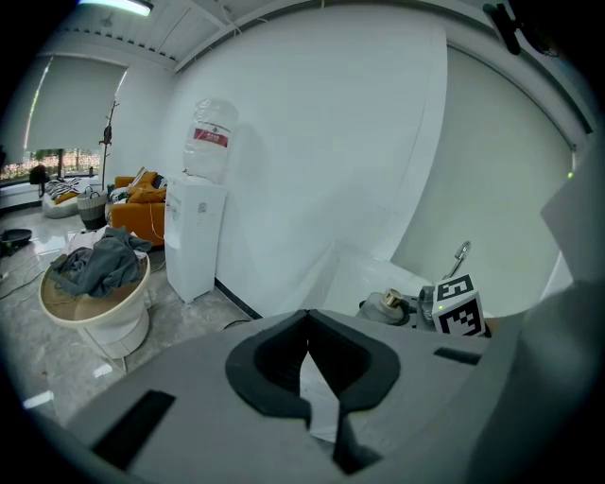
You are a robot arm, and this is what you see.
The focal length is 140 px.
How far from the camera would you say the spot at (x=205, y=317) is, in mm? 834 millimeters
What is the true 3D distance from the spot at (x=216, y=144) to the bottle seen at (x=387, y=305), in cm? 102.1 centimeters
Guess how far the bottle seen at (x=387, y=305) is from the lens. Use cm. 19.5 centimeters
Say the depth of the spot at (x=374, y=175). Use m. 0.525 meters
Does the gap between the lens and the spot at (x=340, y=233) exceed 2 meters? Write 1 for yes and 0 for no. 0
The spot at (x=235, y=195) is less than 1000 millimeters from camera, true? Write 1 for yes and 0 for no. 1
